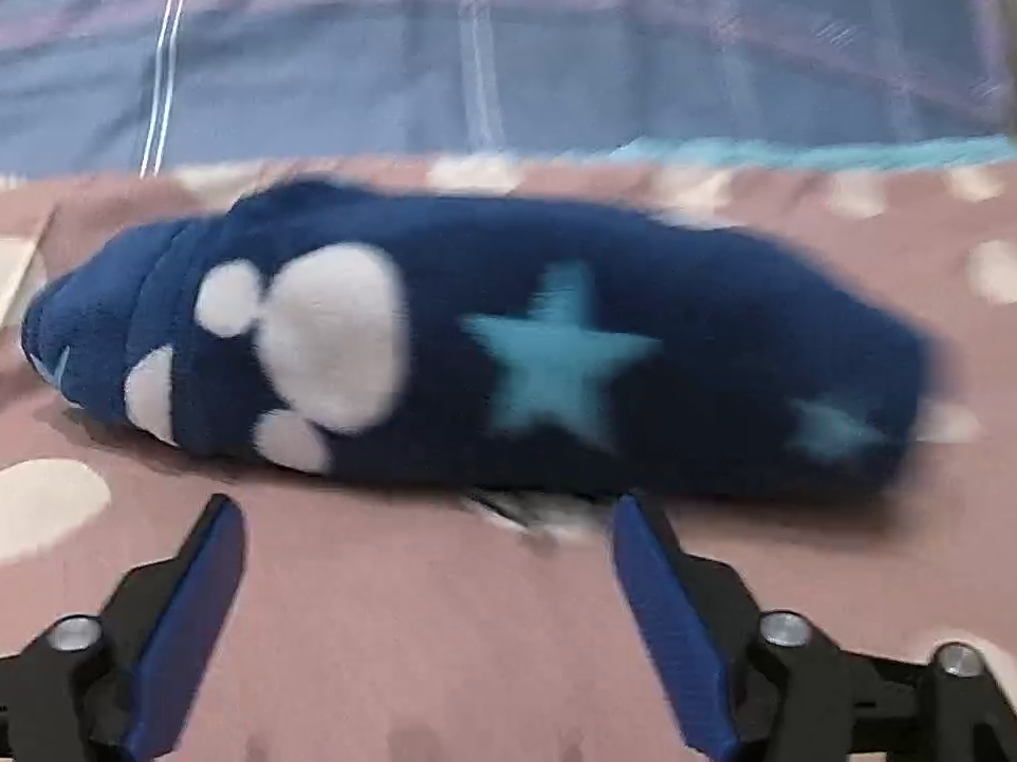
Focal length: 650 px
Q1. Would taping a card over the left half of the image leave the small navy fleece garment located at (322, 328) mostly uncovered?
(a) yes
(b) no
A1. b

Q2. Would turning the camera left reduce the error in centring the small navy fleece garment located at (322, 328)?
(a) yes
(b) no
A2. a

